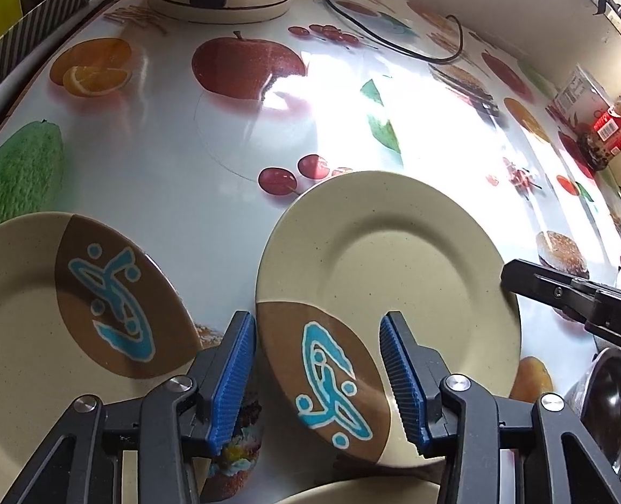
* **pixel (331,404) z distance from camera (cm):** 11.9
* **distance pixel (579,162) to pixel (227,353) (cm):** 48.7
* **farther one between pixel (426,233) and pixel (227,353):** pixel (426,233)
* **pixel (579,162) z distance from camera (cm):** 33.3
* **pixel (427,379) z-depth (cm):** 7.9
* **depth reading for pixel (186,391) (cm):** 7.5
* **pixel (314,227) observed depth (cm):** 14.7
